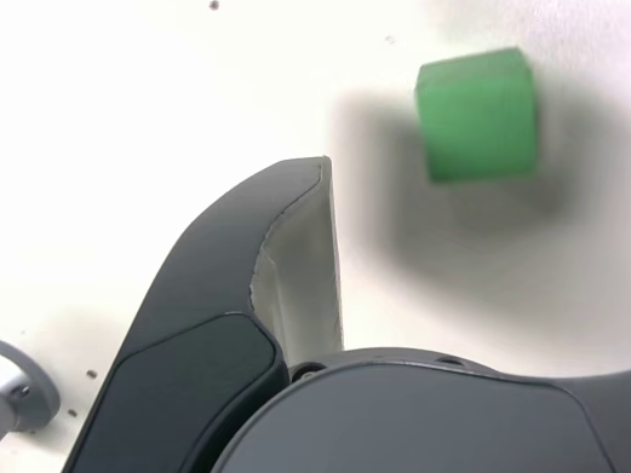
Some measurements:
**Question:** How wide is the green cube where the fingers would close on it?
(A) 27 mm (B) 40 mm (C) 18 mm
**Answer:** B

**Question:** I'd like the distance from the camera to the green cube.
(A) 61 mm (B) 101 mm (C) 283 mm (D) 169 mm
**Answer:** D

